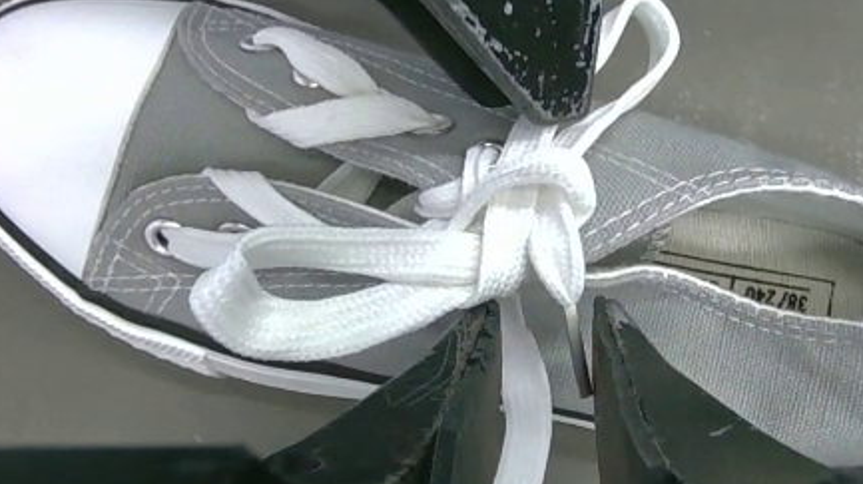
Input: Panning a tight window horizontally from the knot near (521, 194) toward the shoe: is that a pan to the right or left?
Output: left
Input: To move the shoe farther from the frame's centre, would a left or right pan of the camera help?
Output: right
